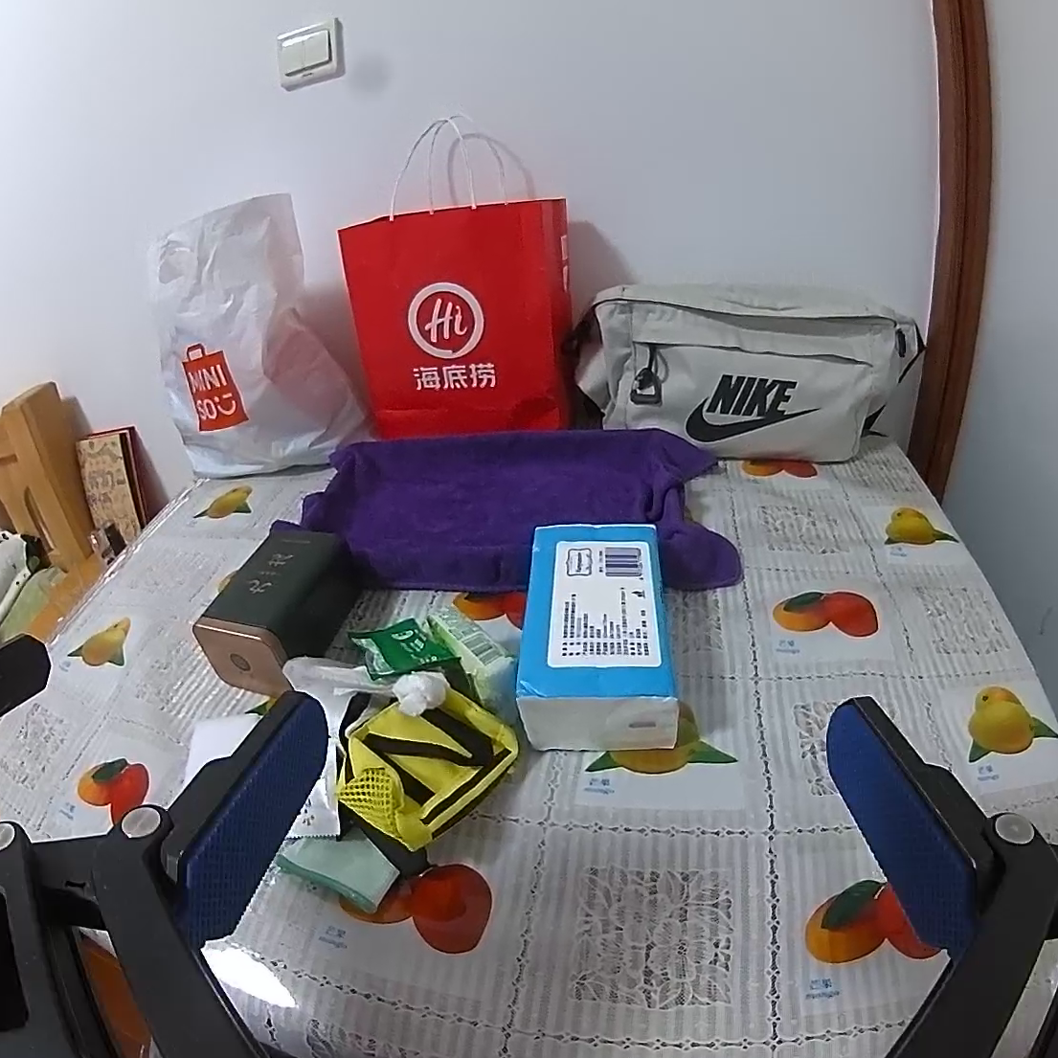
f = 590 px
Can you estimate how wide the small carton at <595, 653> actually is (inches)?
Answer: Somewhere near 3.4 inches.
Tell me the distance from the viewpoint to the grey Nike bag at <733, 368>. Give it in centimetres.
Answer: Maybe 57.4 centimetres.
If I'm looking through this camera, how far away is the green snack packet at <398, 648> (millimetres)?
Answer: That's 388 millimetres.
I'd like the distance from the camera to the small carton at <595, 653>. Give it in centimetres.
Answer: About 32.9 centimetres.
